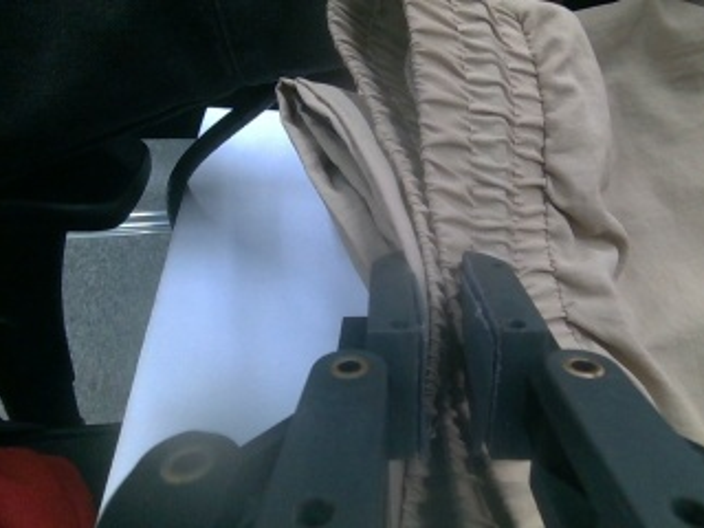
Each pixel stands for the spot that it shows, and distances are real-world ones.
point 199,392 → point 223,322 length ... 40 mm
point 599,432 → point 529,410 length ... 21 mm
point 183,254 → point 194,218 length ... 31 mm
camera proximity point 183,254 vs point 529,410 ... Point 529,410
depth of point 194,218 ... 309 mm
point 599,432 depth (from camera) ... 55 mm
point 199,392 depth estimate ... 224 mm
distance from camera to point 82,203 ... 277 mm
